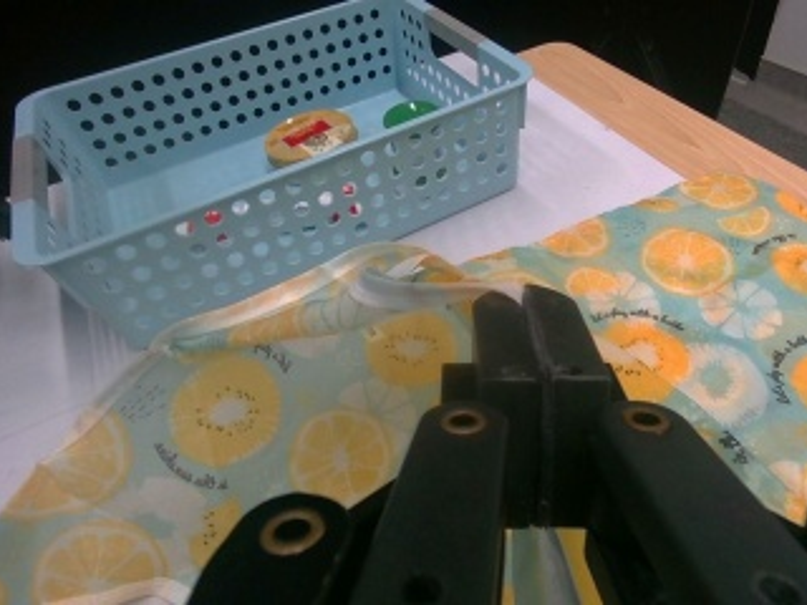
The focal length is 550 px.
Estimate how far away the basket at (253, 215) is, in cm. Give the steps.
Real size ≈ 28.4 cm
Edges: (12, 241), (525, 92)
Size in the image = √((525 - 12)² + (241 - 92)²) = 534 px
Depth = focal length × real size / size in the image = 550 × 28.4 / 534 = 29.3 cm
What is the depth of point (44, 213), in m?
0.294
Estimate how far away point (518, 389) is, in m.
0.081
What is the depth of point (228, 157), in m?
0.450
